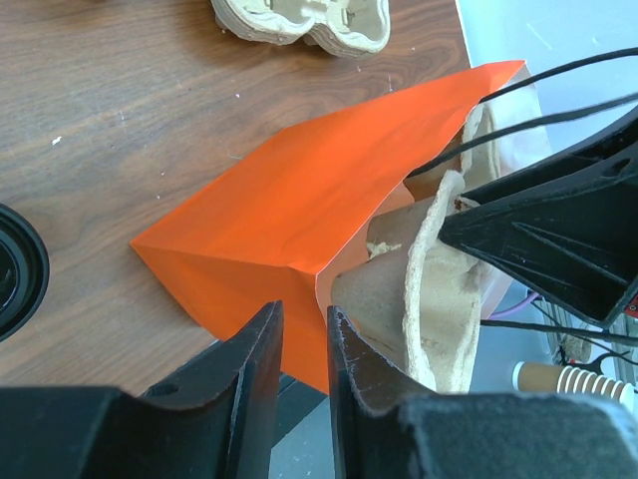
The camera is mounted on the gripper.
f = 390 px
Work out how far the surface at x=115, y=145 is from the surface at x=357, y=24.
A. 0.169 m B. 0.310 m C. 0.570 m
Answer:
B. 0.310 m
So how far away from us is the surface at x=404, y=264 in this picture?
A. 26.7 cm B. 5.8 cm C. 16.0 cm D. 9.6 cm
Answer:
C. 16.0 cm
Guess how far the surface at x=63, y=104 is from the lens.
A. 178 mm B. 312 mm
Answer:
B. 312 mm
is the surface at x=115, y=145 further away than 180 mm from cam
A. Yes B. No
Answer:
A. Yes
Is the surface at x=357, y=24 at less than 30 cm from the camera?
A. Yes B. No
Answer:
B. No
